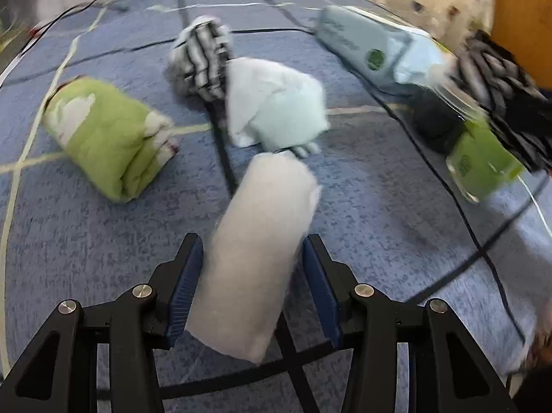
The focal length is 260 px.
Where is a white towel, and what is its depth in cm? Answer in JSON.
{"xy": [250, 258], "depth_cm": 10.4}
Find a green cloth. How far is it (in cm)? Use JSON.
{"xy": [108, 131], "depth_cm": 13.5}
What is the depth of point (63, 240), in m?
0.12
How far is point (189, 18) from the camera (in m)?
0.32
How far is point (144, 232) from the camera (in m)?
0.13
